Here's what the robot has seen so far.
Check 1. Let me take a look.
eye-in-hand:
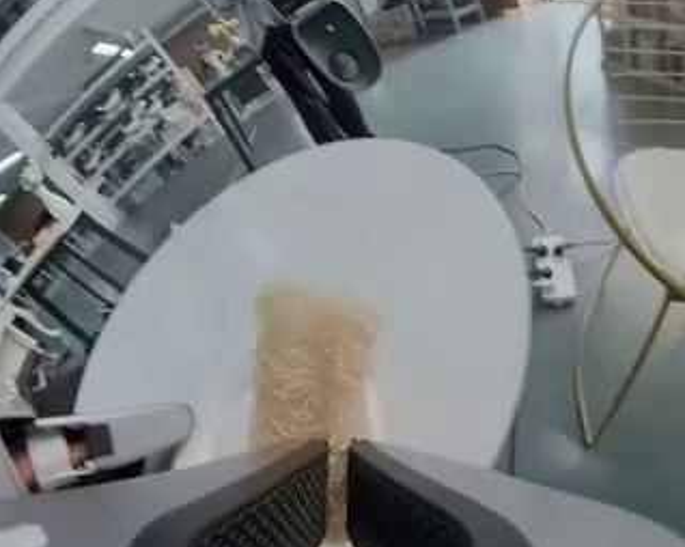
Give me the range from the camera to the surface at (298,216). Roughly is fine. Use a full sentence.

The surface at (298,216) has a depth from the camera of 35 centimeters.

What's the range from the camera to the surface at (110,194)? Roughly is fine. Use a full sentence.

Relative to the camera, the surface at (110,194) sits at a depth of 410 centimeters.

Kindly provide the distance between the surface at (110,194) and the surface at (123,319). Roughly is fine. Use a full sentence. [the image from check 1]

In the real scene, the surface at (110,194) and the surface at (123,319) are separated by 495 centimeters, point to point.

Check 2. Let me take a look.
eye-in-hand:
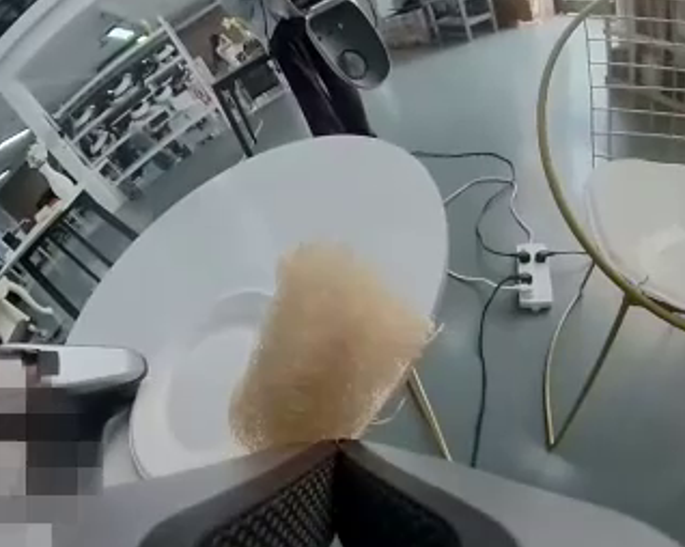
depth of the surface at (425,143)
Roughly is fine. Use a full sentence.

The surface at (425,143) appears at a camera distance of 166 centimeters.

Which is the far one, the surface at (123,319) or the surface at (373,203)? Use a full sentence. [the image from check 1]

Depth comparison of the surface at (123,319) and the surface at (373,203): the farther is the surface at (123,319).

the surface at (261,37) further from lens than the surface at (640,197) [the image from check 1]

yes

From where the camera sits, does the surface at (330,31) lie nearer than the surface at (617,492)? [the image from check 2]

no

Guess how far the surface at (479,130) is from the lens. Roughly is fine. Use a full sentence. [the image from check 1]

The distance between the lens and the surface at (479,130) is 149 centimeters.

